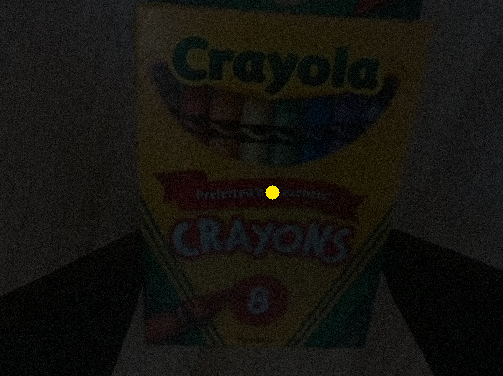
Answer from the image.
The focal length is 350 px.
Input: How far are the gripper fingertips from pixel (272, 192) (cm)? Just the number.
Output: 2.5
